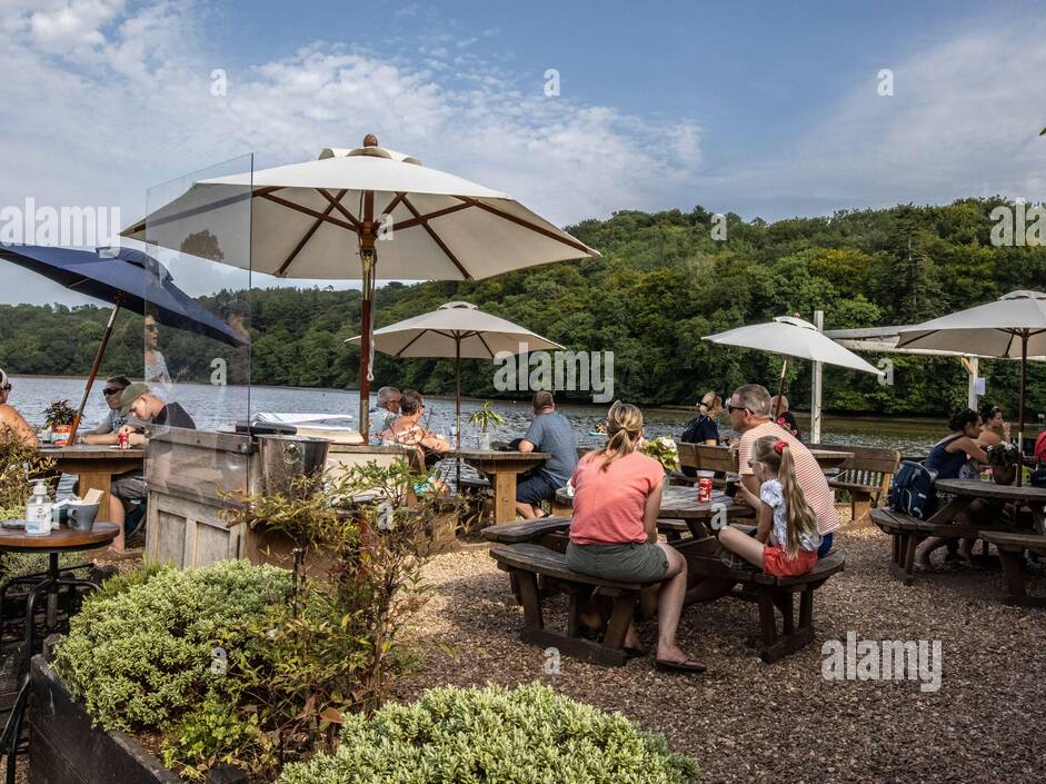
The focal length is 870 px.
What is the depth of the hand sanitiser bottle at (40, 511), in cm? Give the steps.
Opposite edges: (38, 479), (38, 535)
Physical size: about 24.4 cm
Size in the image = 535 - 479 = 56 px
Depth = focal length * physical size / size in the image = 870 * 24.4 / 56 = 379.1 cm
